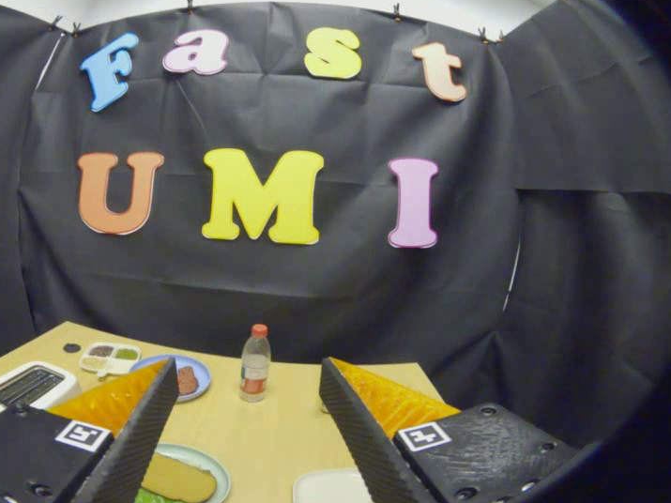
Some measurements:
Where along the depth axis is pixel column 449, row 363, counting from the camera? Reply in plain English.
The range from the camera to pixel column 449, row 363 is 41.0 inches.

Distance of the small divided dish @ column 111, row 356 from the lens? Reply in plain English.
The distance from the camera to the small divided dish @ column 111, row 356 is 23.5 inches.

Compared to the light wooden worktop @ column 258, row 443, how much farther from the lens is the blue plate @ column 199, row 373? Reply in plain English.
The distance from the camera to the blue plate @ column 199, row 373 exceeds that to the light wooden worktop @ column 258, row 443 by 7.4 inches.

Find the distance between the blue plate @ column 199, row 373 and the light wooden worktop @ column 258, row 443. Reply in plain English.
The Euclidean distance from the blue plate @ column 199, row 373 to the light wooden worktop @ column 258, row 443 measures 11.3 inches.

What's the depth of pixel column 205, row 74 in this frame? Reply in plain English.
Pixel column 205, row 74 is at a depth of 30.1 inches.

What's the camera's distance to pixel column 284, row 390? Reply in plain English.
Pixel column 284, row 390 has a depth from the camera of 26.7 inches.

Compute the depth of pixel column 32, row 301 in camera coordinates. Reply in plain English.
Pixel column 32, row 301 sits 26.8 inches from the camera.

